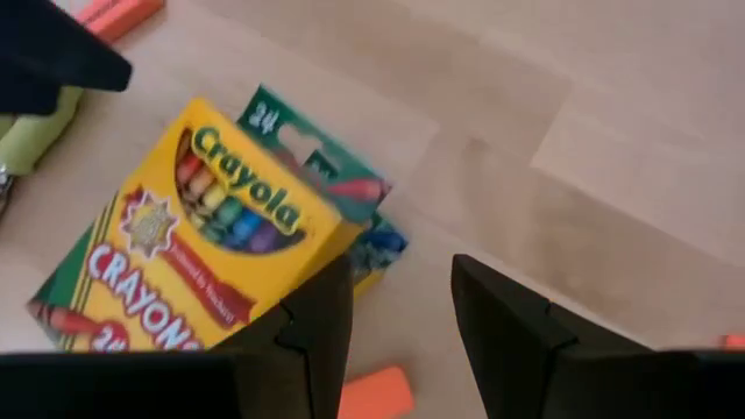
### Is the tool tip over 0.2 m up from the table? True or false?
false

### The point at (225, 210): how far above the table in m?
Its height is 0.08 m.

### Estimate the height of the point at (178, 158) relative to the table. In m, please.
Its height is 0.08 m.

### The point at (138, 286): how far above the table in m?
Its height is 0.08 m.

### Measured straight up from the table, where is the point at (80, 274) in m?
Its height is 0.08 m.

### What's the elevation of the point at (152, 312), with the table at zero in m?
It's 0.08 m up.

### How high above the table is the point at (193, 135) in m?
It's 0.08 m up.

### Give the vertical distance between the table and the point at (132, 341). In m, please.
Its height is 0.08 m.

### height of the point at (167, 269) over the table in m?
It's 0.08 m up.

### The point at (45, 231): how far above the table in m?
It's 0.00 m up.

